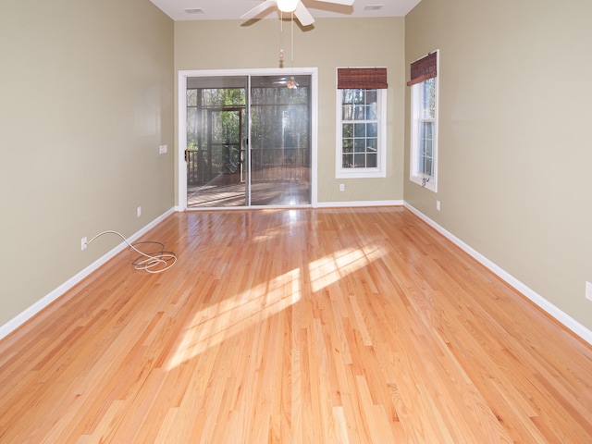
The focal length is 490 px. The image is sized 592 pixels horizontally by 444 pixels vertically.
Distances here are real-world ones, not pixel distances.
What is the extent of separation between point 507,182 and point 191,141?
5.16 metres

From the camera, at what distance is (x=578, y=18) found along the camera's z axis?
3035mm

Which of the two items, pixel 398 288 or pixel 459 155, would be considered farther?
pixel 459 155

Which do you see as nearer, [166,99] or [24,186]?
[24,186]

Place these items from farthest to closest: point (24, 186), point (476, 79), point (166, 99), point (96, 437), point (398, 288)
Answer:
point (166, 99), point (476, 79), point (398, 288), point (24, 186), point (96, 437)

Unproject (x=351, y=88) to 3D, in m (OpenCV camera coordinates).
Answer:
(0.88, -2.10, 7.66)

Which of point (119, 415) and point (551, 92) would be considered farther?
point (551, 92)

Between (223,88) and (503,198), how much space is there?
5.02 metres

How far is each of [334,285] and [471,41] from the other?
112 inches

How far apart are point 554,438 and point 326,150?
6.24 meters

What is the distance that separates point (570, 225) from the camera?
3.19 m

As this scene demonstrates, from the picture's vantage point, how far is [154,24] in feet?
21.3

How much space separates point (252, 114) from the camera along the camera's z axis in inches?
310

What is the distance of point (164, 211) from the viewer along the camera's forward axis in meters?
7.20

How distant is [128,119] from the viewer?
17.9 ft

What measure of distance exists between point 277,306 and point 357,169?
476 centimetres

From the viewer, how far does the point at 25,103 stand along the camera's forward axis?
3.32 m

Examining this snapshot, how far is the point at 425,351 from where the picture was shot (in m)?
2.86

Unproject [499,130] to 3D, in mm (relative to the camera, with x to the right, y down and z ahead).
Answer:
(1782, -796, 4254)

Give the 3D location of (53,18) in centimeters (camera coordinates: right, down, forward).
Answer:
(-184, -154, 369)

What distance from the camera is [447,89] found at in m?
5.66

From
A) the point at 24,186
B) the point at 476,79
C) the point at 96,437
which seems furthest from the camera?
the point at 476,79

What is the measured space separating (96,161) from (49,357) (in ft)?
7.58
